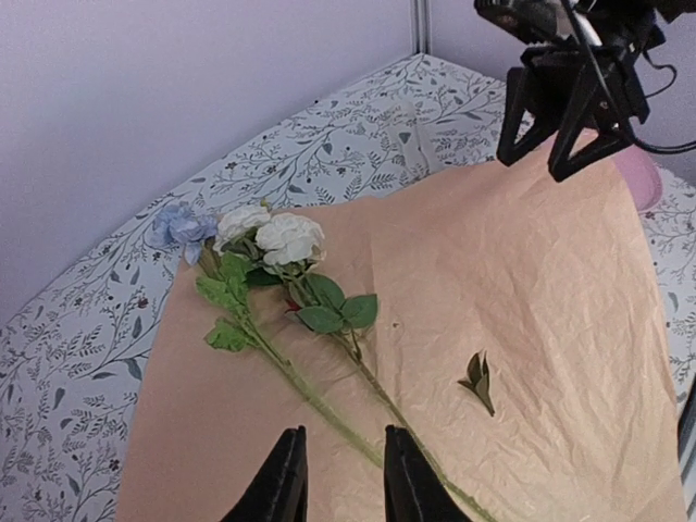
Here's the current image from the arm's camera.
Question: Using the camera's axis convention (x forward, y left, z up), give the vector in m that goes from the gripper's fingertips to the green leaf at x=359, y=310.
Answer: (0.265, -0.014, -0.001)

